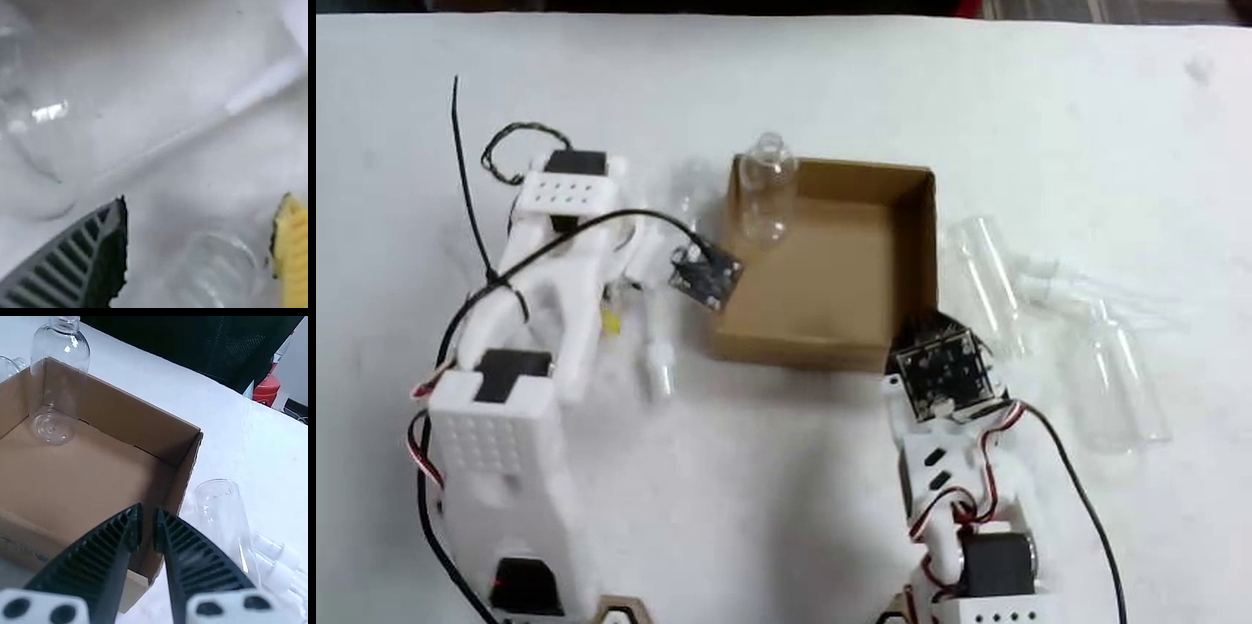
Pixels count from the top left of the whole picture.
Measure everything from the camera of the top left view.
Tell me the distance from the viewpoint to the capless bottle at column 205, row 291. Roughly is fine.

About 16cm.

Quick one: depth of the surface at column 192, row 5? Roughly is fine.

About 13cm.

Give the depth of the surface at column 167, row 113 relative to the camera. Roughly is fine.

About 14cm.

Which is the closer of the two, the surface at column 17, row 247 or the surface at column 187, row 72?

The surface at column 187, row 72.

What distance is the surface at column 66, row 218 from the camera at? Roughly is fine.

About 15cm.

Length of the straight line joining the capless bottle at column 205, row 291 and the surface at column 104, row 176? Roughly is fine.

About 5cm.

